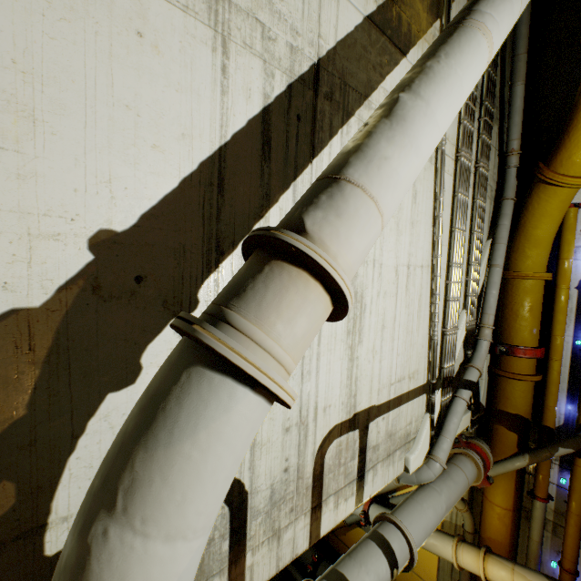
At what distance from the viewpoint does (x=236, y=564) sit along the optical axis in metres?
2.68

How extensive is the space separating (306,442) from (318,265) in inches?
103

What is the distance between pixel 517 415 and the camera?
250 inches

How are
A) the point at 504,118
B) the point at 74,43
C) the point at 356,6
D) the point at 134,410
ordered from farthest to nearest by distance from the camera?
the point at 504,118 → the point at 356,6 → the point at 74,43 → the point at 134,410

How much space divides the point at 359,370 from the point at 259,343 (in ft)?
9.39

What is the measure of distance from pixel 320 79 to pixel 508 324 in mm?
6386

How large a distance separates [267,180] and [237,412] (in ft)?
6.78

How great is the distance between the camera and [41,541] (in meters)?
1.74

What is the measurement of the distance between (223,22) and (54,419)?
9.76 feet

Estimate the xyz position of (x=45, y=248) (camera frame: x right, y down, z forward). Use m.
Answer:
(-1.39, -0.24, 1.65)

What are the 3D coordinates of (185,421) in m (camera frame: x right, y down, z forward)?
(-0.36, 0.45, 1.01)

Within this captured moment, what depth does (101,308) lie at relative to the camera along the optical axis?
1844mm

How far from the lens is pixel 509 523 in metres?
6.48

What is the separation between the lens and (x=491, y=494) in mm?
6684

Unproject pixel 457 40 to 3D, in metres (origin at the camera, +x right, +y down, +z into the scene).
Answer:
(1.23, -1.84, 2.15)

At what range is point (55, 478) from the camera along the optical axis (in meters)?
1.76

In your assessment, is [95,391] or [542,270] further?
[542,270]

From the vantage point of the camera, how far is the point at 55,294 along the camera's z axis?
5.54ft

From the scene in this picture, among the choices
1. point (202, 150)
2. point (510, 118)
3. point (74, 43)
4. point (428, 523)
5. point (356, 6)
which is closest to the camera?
point (74, 43)

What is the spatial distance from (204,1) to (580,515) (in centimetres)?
989

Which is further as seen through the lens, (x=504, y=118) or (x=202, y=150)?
(x=504, y=118)

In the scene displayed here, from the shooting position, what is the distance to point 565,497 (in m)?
6.25
